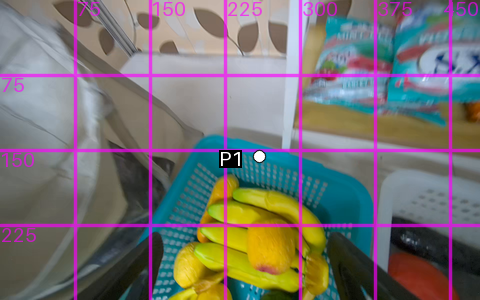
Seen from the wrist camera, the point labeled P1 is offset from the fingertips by 24mm right.
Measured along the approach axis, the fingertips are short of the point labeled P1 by 165mm.
